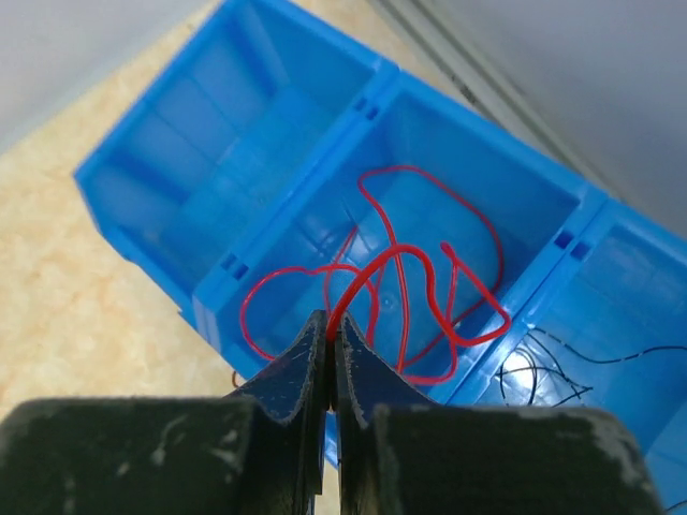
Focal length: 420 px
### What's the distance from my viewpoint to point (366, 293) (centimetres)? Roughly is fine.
36 cm

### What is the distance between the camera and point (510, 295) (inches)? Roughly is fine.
9 in

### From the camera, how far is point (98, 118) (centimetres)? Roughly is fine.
46 cm

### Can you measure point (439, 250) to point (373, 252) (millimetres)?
57 mm

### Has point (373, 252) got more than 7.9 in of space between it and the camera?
yes

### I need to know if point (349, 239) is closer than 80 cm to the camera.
yes

